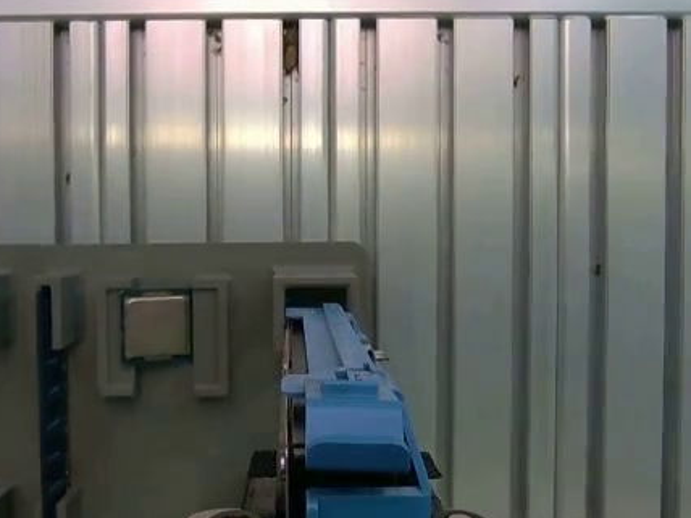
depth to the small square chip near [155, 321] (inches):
12
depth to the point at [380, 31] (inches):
13
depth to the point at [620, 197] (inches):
14
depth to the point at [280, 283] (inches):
11
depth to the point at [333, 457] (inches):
5
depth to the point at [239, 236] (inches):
13
